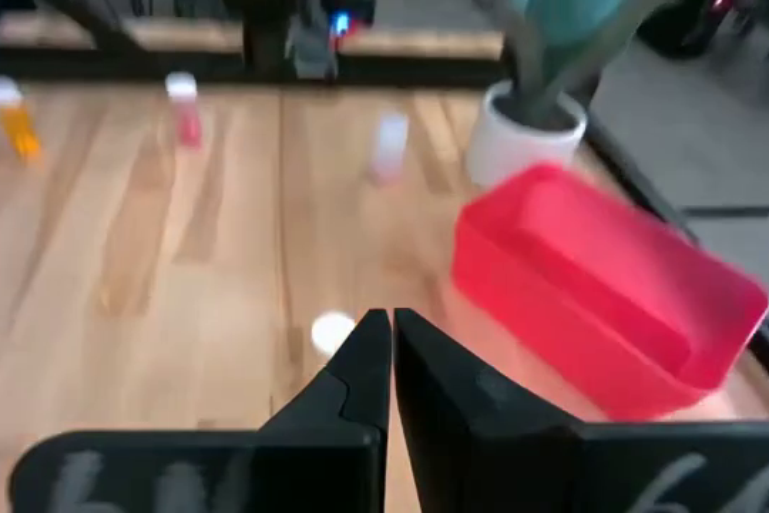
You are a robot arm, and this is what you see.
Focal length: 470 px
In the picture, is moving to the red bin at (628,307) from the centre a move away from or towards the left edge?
away from
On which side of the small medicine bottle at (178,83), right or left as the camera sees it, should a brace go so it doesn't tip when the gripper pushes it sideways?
left
